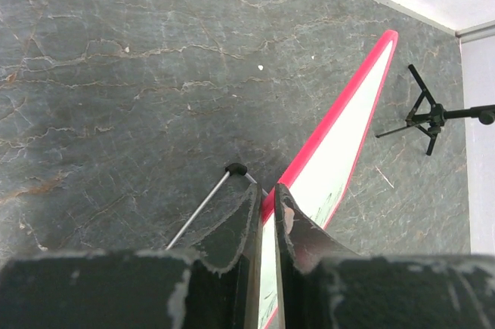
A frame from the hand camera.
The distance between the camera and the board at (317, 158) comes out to 17.7 cm.
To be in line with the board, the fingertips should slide 2.7 cm to the right.
